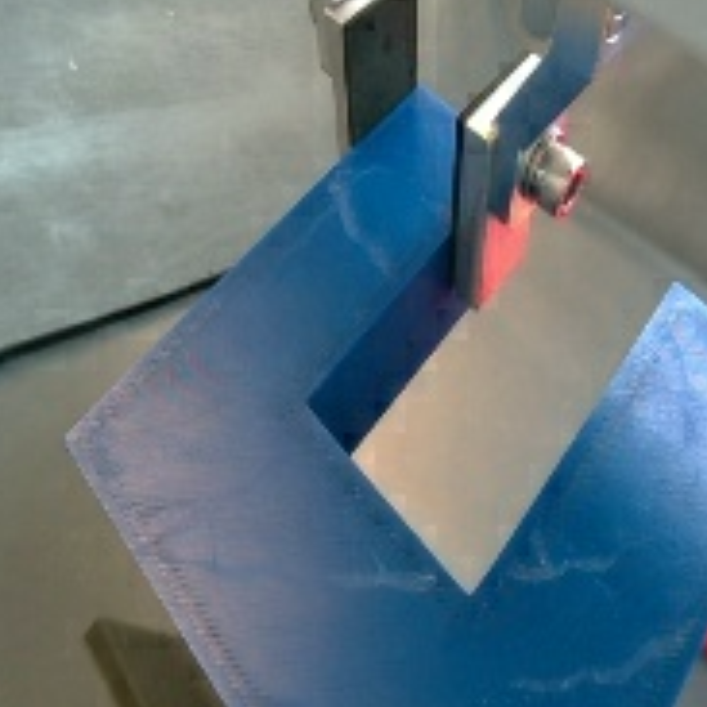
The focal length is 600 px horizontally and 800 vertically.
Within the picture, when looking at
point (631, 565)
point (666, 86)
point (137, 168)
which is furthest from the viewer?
point (666, 86)

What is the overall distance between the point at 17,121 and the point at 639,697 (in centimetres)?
33.1

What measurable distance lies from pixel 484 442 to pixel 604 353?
0.431 feet

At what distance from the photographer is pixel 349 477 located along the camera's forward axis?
11.3 cm

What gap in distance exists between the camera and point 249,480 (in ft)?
0.377

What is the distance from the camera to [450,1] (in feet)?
1.768

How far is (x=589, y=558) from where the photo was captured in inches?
3.98

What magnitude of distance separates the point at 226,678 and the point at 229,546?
0.055 feet

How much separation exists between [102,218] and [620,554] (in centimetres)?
30.0

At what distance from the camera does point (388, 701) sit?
0.096 m

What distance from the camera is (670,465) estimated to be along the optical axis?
0.106m

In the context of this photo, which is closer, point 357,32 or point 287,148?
point 357,32

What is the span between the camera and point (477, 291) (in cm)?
13.9

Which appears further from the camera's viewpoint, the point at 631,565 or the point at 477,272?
the point at 477,272

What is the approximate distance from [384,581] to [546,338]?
1.054 feet

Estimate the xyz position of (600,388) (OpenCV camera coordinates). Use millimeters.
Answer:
(157, 17, 372)

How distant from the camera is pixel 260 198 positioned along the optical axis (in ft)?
1.276

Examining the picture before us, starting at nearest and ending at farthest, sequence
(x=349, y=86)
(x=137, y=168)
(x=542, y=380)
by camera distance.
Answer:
1. (x=349, y=86)
2. (x=137, y=168)
3. (x=542, y=380)

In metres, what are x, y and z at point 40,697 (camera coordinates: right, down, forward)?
(-0.103, 0.085, 0.206)

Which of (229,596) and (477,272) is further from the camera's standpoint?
(477,272)

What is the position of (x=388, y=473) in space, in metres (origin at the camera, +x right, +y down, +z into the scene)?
(0.017, 0.044, 0.295)

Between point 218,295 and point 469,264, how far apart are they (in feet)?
0.184

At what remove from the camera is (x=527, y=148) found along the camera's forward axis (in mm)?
119
